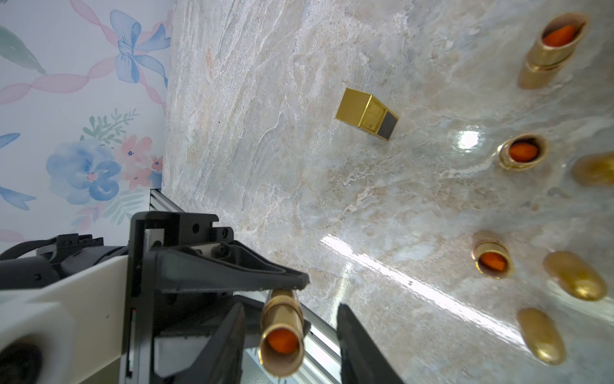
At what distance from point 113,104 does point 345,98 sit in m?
0.611

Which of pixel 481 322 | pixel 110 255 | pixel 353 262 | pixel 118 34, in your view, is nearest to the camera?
pixel 110 255

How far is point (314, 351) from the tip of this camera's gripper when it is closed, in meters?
0.237

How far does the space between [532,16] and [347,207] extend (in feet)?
0.640

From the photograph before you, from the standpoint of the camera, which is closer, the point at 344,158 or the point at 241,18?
the point at 344,158

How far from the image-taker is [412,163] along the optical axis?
20.2 centimetres

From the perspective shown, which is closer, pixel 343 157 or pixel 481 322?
pixel 481 322

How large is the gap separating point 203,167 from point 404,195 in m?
0.381

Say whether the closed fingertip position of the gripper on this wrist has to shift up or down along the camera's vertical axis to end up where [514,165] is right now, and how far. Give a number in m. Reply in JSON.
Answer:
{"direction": "up", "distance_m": 0.066}

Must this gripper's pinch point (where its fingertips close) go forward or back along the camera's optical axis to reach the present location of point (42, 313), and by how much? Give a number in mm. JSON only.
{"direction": "back", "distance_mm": 19}

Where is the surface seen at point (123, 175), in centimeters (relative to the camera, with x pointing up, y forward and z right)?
(4.1, 57.3, -45.2)

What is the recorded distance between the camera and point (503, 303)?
6.54 inches

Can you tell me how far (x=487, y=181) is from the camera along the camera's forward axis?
0.170 m

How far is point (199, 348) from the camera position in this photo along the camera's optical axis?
10.9cm

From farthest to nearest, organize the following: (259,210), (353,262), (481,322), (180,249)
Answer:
(259,210), (353,262), (481,322), (180,249)

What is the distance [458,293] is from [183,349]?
0.211 metres

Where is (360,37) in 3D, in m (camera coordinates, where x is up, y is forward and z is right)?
(0.155, 0.230, 0.072)

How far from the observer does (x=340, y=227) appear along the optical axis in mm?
253

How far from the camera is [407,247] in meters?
0.208

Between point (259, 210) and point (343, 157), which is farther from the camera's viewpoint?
point (259, 210)

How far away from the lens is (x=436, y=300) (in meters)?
0.194

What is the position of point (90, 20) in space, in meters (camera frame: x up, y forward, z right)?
(0.346, 0.461, -0.438)

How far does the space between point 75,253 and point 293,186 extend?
0.221 metres

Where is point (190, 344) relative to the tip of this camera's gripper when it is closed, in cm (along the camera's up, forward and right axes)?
(-2.2, 1.4, -5.3)

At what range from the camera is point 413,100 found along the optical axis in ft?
0.657

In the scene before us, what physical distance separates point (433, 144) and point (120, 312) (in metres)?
0.254

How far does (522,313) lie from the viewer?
157mm
